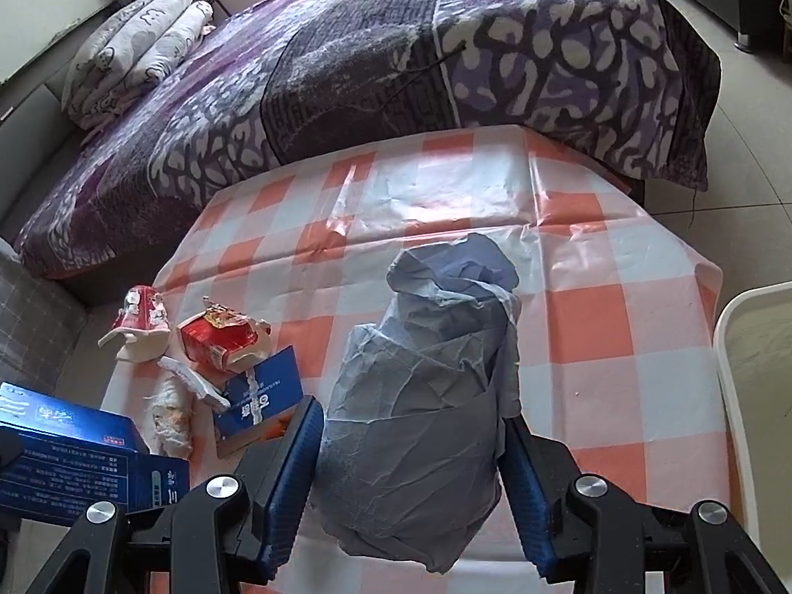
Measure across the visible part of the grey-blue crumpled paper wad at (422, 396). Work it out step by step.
Physical size ≈ 4.6 cm
Edge pixels: (339, 376), (516, 419)
Size in pixels = √((516 - 339)² + (419 - 376)²) = 182 px
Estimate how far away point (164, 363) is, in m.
0.371
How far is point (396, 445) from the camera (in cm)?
9.6
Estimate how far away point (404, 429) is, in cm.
9.6
